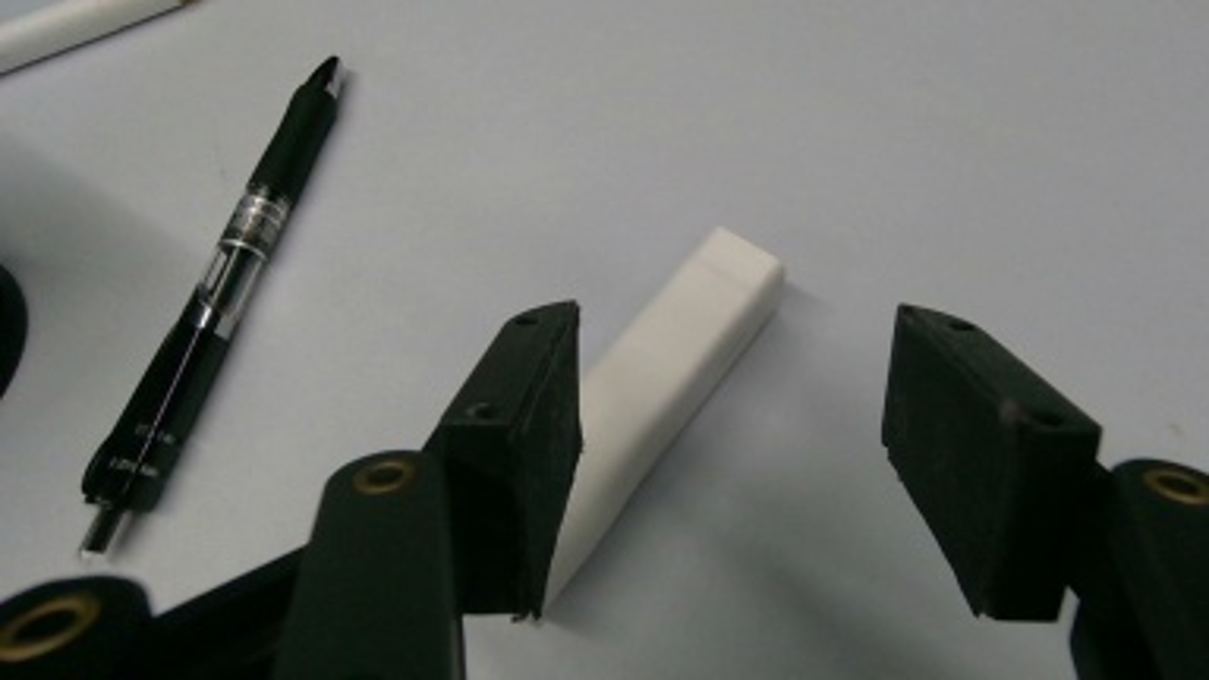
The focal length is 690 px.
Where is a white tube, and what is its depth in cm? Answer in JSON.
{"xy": [58, 26], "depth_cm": 22.6}
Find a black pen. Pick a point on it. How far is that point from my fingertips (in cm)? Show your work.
Where the fingertips would meet: pixel (720, 342), depth ≈ 11.2 cm
Black pen: pixel (136, 454), depth ≈ 15.1 cm
Forward = object depth - fingertip depth = 15.1 - 11.2 = 3.9 cm
Right of the fingertips ≈ -12.6 cm
Down from the fingertips ≈ 2.8 cm
Distance = √(forward² + right² + down²) = √(3.9² + (-12.6)² + 2.8²) = 13.5 cm
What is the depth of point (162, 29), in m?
0.236
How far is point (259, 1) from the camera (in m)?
0.240
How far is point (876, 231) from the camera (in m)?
0.176
